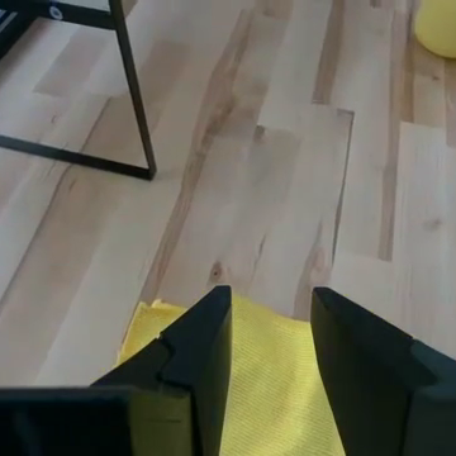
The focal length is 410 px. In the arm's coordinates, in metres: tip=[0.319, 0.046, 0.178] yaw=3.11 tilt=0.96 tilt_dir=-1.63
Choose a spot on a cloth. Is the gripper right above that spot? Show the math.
Cloth: pixel (278, 423)
Where the gripper would land: (242, 422)
Offset right in the picture ≈ 0.021 m
Offset up in the picture ≈ 0.000 m
Picture right, in the arm's axes = (cos(yaw), sin(yaw)) = (cos(3.11), sin(3.11)) = (-1.000, 0.032)
Picture up, in the arm's axes = (-sin(yaw), cos(yaw)) = (-0.032, -1.000)
Move = offset right * picture right + offset up * picture up = 0.021 * (-1.000, 0.032) + 0.000 * (-0.032, -1.000) = (-0.021, 0.001) m
New position = tip + move = (0.319, 0.046) + (-0.021, 0.001) = (0.298, 0.047) m
Length of the move = sqrt((-0.021)^2 + 0.001^2) = 0.021 m
Lined up (within 0.02 m)? 0.021 >= 0.02, so no
